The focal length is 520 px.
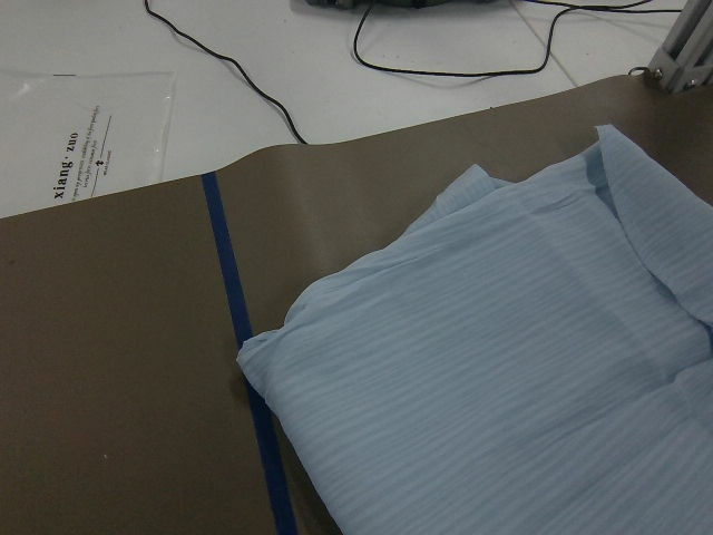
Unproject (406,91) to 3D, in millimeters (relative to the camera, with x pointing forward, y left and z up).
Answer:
(577, -55, 199)

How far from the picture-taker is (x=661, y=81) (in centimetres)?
42.0

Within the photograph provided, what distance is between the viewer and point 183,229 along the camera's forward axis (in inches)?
13.83

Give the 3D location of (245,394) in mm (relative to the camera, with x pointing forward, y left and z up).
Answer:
(296, 64, -70)

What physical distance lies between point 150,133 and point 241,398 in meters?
0.36

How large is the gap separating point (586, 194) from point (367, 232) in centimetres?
16.1

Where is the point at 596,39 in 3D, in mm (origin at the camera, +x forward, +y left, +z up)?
(627, -291, 280)

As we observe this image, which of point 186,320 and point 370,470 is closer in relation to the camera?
point 370,470

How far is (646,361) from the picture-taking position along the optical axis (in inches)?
12.01

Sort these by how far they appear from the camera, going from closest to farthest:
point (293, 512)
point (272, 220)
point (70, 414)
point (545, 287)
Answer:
point (293, 512) → point (70, 414) → point (545, 287) → point (272, 220)

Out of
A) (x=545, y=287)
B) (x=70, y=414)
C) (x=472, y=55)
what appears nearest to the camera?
(x=70, y=414)

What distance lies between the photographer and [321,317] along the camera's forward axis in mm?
296

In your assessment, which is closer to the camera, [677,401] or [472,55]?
[677,401]

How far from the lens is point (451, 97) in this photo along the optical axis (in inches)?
22.62

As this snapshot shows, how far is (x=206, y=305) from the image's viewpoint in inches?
12.71

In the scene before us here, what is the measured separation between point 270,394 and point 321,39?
485mm

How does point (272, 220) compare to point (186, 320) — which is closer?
point (186, 320)

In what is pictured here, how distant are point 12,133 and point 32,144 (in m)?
0.03

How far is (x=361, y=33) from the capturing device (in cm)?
62.7

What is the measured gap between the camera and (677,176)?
0.38m

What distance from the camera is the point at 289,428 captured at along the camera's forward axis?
0.881ft

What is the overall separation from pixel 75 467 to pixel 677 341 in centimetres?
35.0

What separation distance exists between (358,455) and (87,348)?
173 millimetres
